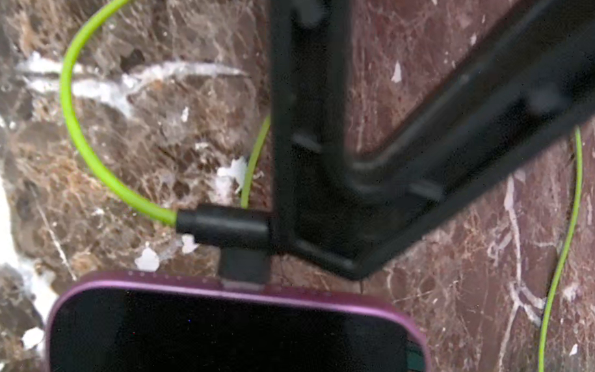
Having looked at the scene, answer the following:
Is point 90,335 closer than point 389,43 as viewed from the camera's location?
Yes

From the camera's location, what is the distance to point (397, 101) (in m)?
0.203

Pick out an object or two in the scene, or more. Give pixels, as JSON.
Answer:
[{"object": "yellow-green earphone cord", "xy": [66, 95]}, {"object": "black angled plug", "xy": [219, 226]}]

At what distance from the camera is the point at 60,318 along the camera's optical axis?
0.073 metres

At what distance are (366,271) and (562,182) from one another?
0.248 metres

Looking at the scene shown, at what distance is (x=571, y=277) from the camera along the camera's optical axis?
0.273 metres

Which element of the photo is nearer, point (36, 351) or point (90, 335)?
point (90, 335)

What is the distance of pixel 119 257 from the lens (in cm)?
12.5

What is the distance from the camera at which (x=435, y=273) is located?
208 millimetres

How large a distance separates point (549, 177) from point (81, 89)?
0.792 ft

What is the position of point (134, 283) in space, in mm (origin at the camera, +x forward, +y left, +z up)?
(75, 30, -17)

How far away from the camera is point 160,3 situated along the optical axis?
14.4 centimetres

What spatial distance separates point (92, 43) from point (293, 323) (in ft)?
0.331

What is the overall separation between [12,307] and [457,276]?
0.187 metres

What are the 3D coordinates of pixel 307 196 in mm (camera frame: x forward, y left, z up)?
(60, -1, -2)

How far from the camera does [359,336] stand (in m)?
0.081

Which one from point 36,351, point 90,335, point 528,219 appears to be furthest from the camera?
point 528,219

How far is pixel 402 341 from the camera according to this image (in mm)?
82
